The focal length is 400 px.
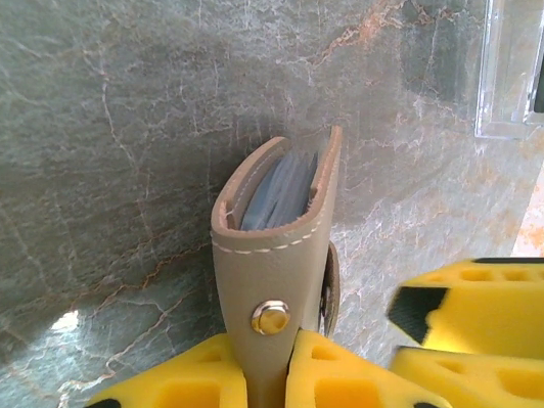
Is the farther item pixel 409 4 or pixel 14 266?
pixel 409 4

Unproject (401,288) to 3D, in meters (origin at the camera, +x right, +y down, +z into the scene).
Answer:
(0.044, 0.029, 0.138)

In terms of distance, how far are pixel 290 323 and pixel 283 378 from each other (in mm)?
12

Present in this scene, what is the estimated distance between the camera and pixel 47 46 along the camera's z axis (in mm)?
72

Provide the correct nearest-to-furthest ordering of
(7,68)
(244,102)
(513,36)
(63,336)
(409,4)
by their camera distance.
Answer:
(7,68)
(63,336)
(244,102)
(409,4)
(513,36)

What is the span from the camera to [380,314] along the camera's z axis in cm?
24.8

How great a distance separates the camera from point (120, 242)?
95 mm

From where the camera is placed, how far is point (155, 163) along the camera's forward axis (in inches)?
3.81

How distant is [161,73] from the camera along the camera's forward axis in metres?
0.09

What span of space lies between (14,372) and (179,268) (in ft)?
0.15

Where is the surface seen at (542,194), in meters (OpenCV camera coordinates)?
(0.406, -0.014, 0.612)

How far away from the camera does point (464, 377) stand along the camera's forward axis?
0.294ft

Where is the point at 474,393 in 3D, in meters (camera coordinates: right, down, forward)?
(0.043, 0.040, 0.084)

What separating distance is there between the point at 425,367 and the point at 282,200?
52 mm

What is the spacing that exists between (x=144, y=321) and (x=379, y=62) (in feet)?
0.43

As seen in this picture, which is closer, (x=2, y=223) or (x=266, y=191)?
(x=2, y=223)

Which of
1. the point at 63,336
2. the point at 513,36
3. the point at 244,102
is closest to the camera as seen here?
the point at 63,336

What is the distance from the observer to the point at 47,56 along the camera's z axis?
2.86 inches

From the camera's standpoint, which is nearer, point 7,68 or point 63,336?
point 7,68

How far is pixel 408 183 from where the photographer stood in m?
0.22

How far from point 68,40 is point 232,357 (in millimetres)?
69

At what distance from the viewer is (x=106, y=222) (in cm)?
9.1

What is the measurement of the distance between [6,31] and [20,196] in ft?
0.10
